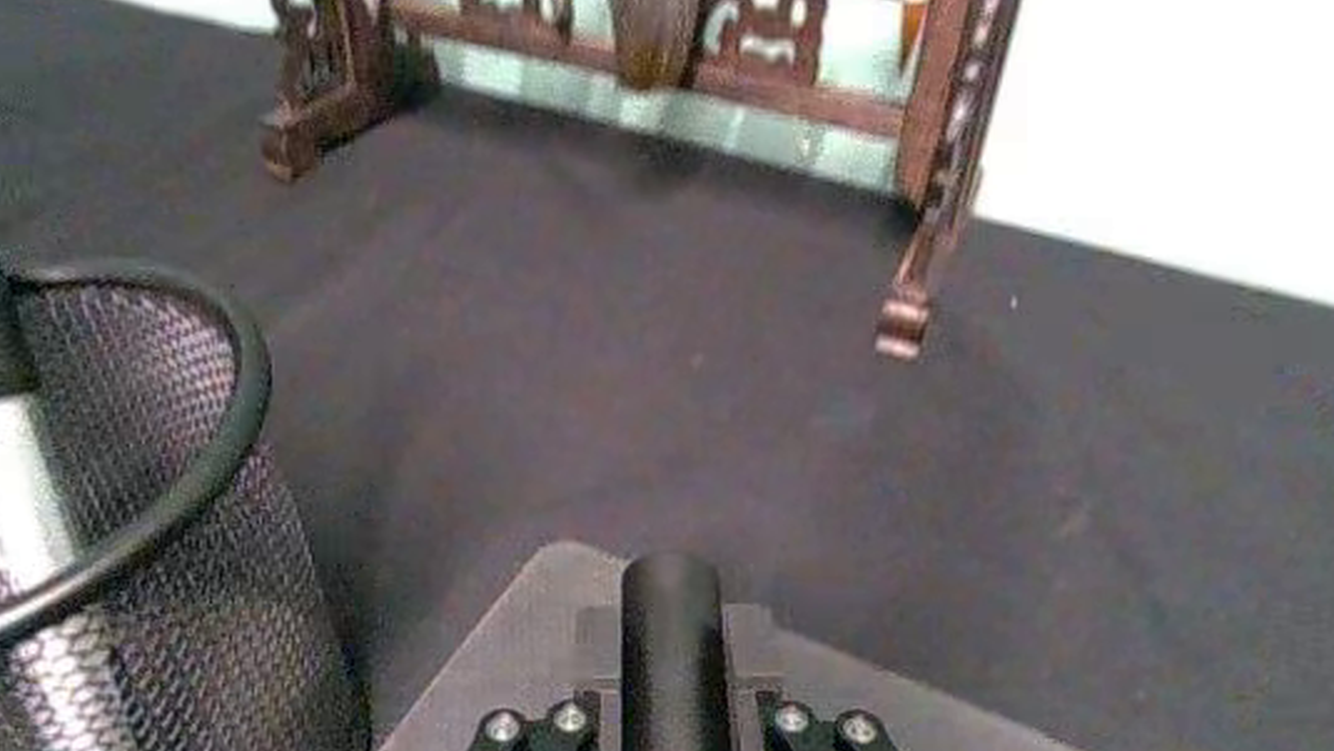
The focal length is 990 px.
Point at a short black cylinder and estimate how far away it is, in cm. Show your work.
Position in the image: (669, 674)
Opposite edges: (622, 694), (726, 694)
Span in the image = 726 - 622 = 104 px
Actual span: about 1.5 cm
Depth = focal length * actual span / span in the image = 990 * 1.5 / 104 = 14.3 cm
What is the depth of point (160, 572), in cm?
13.2
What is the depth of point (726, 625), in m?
0.149
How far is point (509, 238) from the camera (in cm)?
35.9
